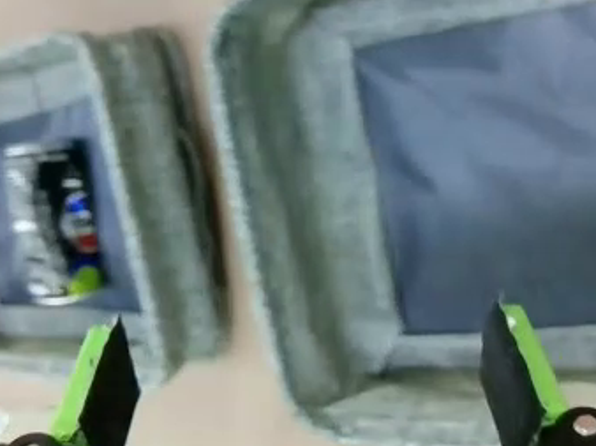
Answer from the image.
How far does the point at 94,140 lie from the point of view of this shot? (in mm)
About 437 mm from the camera.
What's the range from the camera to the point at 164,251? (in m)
Close to 0.370 m.
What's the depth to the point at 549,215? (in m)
The point at 549,215 sits about 0.309 m away.
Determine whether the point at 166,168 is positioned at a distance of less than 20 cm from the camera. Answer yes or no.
no
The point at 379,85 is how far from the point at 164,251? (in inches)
My estimate is 6.1 in.
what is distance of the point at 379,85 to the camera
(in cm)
Roughly 33.3 cm.
